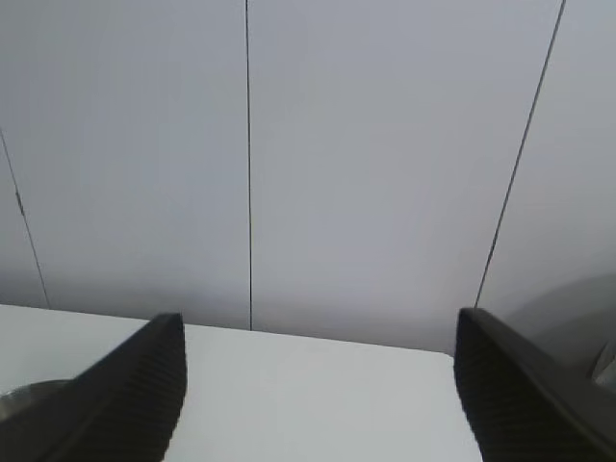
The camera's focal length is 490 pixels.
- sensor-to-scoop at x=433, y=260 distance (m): no scoop visible
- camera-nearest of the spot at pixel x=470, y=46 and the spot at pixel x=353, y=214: spot at pixel x=470, y=46
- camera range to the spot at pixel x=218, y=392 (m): 0.723
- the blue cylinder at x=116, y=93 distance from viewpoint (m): not in view
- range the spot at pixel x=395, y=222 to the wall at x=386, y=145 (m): 0.129
